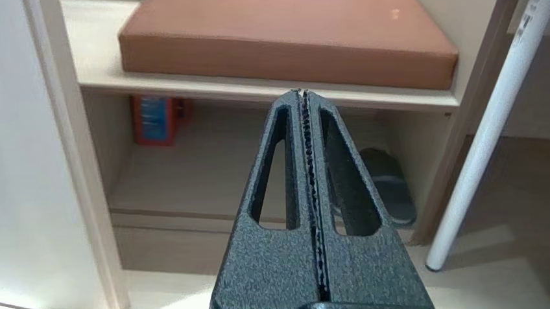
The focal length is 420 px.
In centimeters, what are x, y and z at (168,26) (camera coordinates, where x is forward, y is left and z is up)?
(84.8, 21.8, 26.5)

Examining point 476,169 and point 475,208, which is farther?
point 475,208

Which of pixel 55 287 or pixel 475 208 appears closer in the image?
pixel 55 287

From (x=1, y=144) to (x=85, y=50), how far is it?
39.4cm

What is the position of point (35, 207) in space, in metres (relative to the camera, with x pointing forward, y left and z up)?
(0.692, 0.395, -0.088)

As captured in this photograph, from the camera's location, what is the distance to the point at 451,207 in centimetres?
92.7

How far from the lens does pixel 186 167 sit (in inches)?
46.30

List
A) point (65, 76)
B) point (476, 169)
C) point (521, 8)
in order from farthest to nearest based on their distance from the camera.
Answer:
point (476, 169), point (521, 8), point (65, 76)

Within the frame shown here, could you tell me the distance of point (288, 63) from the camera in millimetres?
856

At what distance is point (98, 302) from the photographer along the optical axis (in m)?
0.83

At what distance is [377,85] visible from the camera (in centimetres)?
88.7

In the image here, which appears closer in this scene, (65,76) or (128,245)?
(65,76)

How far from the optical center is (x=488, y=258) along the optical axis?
3.590 ft

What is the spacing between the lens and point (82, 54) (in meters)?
0.92

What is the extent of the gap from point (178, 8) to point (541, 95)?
4.045 feet

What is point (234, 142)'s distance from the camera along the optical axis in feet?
4.16

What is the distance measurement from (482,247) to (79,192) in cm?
97.5

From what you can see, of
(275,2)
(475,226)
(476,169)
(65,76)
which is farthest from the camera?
(475,226)

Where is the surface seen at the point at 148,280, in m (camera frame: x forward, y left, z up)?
(0.975, 0.289, -0.285)

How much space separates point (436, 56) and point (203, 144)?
69.1 cm

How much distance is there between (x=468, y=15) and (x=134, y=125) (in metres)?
0.88

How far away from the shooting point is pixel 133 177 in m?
1.14

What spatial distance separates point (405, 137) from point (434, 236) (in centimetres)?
26.4
